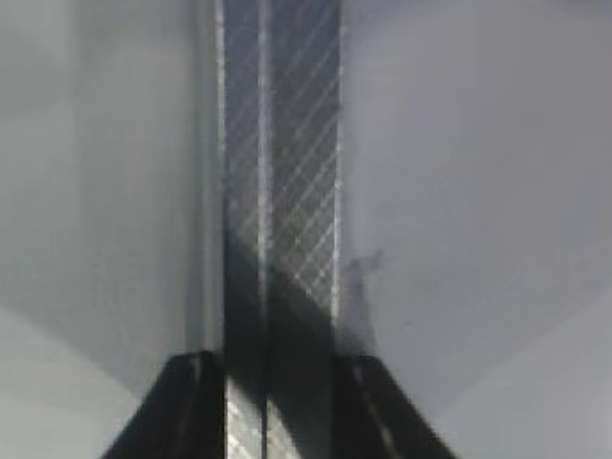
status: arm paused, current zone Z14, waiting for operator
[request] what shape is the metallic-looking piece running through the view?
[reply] a long straight strip
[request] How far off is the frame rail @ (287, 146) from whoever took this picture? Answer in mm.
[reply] 117 mm
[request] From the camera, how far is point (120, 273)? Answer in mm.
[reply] 124 mm
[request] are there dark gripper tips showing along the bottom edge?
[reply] yes, there are
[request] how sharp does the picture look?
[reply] it's pretty blurry and soft, with little fine detail.
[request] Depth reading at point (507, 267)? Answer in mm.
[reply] 135 mm
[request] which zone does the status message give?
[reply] Z14
